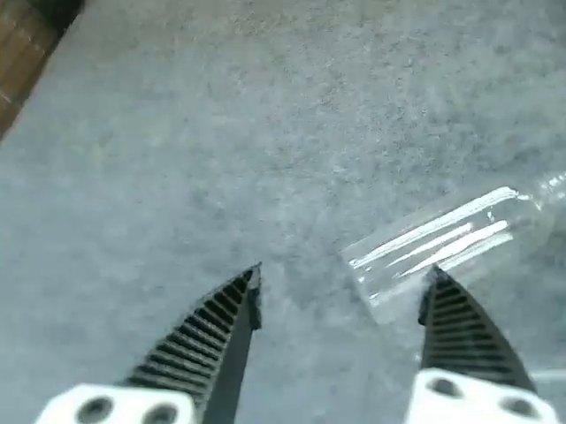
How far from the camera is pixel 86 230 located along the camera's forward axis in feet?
1.035

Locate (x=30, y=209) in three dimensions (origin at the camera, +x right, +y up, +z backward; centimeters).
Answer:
(-22.1, 0.1, -35.2)

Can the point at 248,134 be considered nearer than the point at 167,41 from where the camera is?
Yes

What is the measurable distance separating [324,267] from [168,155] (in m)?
0.159

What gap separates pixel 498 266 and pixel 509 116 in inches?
3.37

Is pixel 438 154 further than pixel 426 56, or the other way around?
pixel 426 56

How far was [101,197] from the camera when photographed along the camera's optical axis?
1.059ft

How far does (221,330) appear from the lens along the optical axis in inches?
4.00

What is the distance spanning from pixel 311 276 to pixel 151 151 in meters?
0.174

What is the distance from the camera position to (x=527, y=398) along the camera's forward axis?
0.072m

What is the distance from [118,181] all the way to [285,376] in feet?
0.674

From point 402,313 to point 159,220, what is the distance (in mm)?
180

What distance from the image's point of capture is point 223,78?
1.054ft

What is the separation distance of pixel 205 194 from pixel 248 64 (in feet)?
0.372

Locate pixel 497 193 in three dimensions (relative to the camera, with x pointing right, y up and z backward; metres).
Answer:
(0.112, 0.010, -0.209)

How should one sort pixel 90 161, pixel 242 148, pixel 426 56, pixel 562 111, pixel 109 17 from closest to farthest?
pixel 562 111 → pixel 426 56 → pixel 242 148 → pixel 90 161 → pixel 109 17

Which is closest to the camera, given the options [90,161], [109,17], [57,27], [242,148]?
[242,148]

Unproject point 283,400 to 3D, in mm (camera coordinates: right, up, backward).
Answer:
(0, -100, -212)

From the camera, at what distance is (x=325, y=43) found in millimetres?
294

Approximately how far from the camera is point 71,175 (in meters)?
0.348

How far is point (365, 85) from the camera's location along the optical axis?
0.266 m

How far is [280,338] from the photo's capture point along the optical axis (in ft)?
0.736

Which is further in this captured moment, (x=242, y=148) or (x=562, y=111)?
(x=242, y=148)
